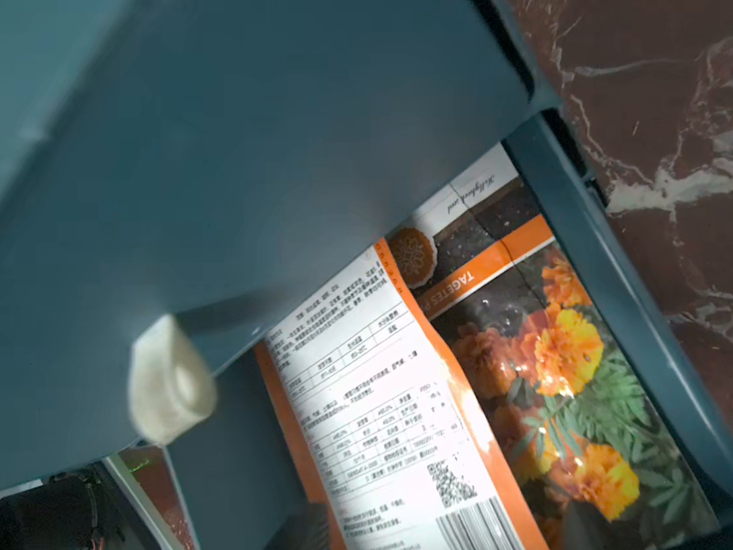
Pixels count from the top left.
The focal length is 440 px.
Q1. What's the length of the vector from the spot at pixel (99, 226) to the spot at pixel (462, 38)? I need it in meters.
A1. About 0.058 meters

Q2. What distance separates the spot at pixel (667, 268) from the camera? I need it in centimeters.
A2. About 19.9 centimeters

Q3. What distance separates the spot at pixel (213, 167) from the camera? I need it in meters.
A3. About 0.068 meters

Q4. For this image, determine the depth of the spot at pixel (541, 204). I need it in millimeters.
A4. About 158 millimeters

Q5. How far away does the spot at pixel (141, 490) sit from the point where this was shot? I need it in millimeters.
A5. About 442 millimeters

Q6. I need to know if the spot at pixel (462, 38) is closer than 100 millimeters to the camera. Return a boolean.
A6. True

